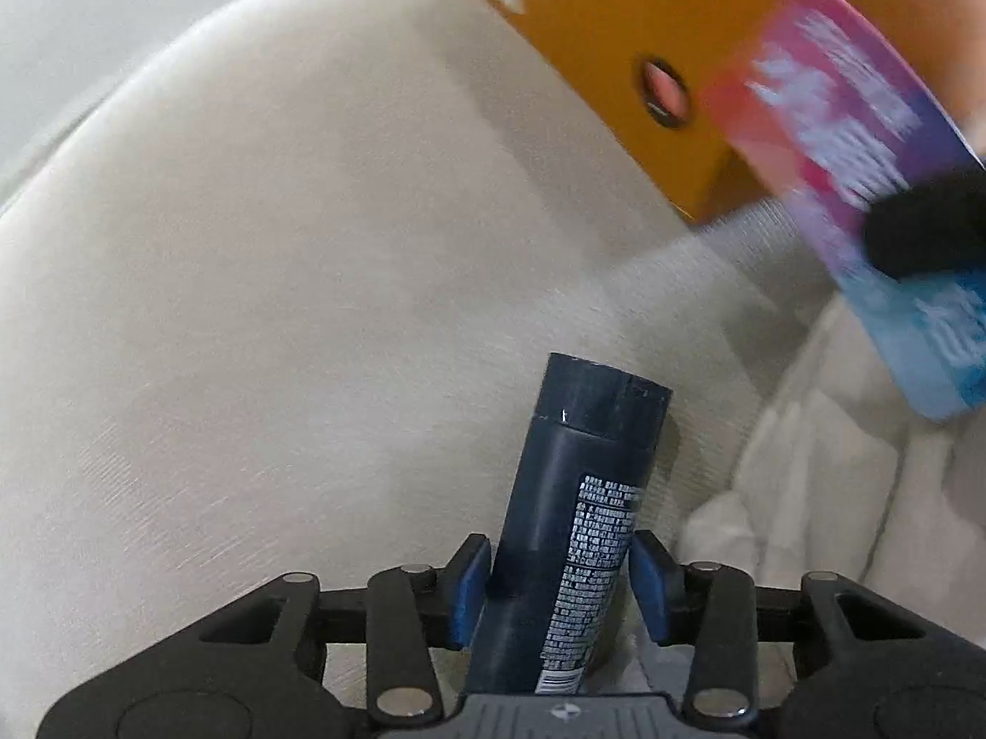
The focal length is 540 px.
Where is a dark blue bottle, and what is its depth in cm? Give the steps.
Location: (563, 528)
Endpoints: (504, 520), (624, 553)
Apparent size = sqrt((624 - 504)^2 + (553 - 520)^2) = 124 px
Actual size: about 3.2 cm
Distance = focal length * actual size / apparent size = 540 * 3.2 / 124 = 13.9 cm
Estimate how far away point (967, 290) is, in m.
0.098
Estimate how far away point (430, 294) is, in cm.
18.0
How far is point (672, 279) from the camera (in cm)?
18.2
